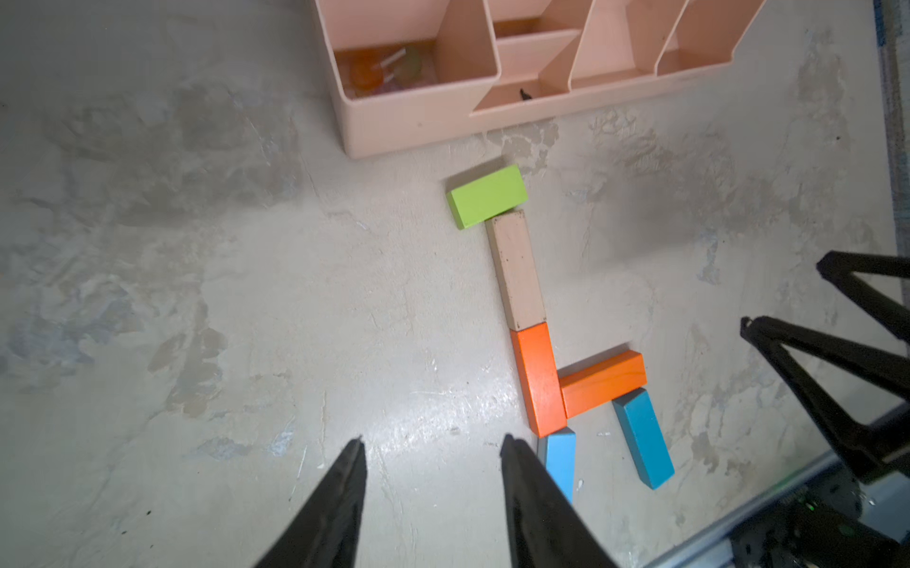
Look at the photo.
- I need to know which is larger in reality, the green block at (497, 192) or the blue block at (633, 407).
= blue block
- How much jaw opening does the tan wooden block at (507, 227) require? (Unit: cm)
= 3.3
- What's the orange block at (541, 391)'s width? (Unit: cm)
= 3.2
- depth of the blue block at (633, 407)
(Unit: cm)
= 29.7
